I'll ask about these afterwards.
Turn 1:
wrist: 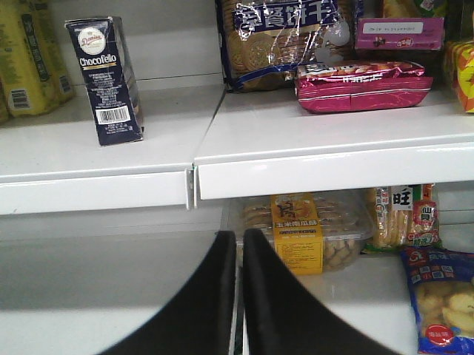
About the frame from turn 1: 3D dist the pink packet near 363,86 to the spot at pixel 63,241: 687 mm
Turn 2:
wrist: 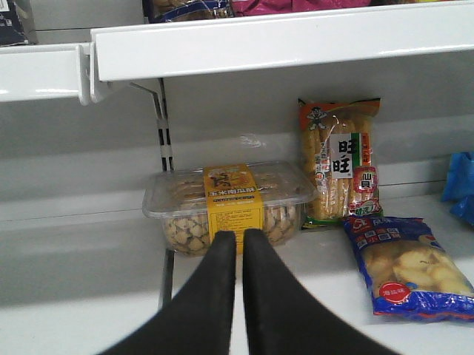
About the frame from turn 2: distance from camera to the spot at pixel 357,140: 567 mm
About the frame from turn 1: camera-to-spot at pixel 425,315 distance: 467 mm
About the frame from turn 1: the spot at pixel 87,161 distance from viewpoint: 345 mm
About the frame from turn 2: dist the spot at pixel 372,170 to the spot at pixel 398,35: 369 mm
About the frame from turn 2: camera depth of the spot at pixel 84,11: 528 mm
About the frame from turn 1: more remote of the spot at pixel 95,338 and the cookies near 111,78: The spot at pixel 95,338
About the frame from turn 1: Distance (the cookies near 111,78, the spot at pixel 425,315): 467 mm
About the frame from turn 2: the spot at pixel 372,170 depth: 566 mm
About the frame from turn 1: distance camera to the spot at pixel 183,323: 66 mm
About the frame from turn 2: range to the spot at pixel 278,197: 489 mm
